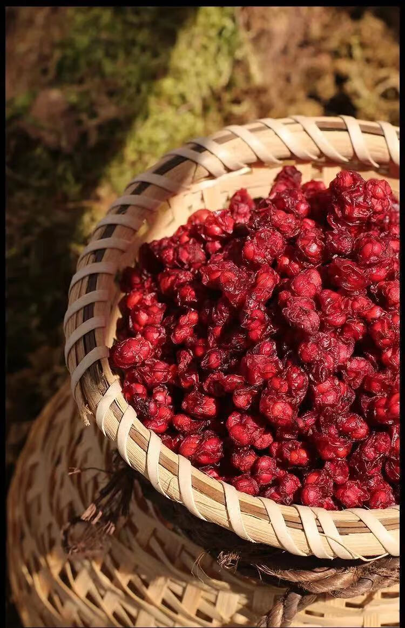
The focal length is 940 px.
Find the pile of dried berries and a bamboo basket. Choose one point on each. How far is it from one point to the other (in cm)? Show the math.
Pile of dried berries: at (274, 342), depth ≈ 21.6 cm
Bamboo basket: at (159, 219), depth ≈ 25.1 cm
Offset across the image ≈ 4.2 cm
Depth offset = 25.1 - 21.6 = 3.5 cm
Distance = √(offset across the image² + depth offset²) = √(4.2² + 3.5²) = 5.5 cm
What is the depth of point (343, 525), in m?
0.204
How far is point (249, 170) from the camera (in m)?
0.256
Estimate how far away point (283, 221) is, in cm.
22.8
